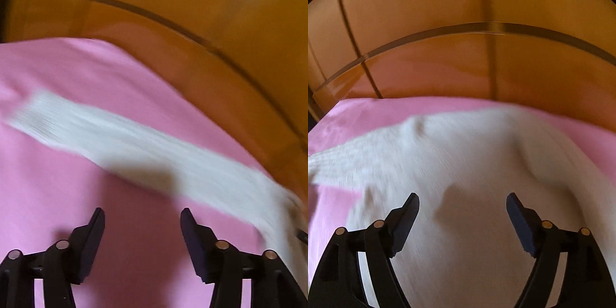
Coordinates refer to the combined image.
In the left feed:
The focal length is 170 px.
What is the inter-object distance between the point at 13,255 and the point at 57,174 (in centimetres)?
9.8

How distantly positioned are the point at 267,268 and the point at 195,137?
0.272 m

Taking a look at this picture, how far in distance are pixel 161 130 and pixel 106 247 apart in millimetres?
189

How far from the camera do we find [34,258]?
0.059m

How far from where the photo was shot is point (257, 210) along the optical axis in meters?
0.282

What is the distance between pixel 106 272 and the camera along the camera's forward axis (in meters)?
0.113

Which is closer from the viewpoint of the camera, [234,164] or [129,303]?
[129,303]

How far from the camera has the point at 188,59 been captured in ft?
1.321

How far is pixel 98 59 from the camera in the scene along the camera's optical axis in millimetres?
324

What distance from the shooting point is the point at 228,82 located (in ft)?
1.297

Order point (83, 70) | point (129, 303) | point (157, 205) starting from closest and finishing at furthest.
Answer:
point (129, 303) < point (157, 205) < point (83, 70)

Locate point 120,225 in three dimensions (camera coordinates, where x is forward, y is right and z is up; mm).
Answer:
(146, -30, -65)

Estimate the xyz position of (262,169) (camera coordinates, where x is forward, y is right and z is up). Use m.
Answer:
(0.452, 0.335, -0.041)

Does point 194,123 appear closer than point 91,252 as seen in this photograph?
No

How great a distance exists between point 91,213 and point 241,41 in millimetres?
463

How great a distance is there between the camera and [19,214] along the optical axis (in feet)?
0.339

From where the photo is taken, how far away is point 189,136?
0.994 ft
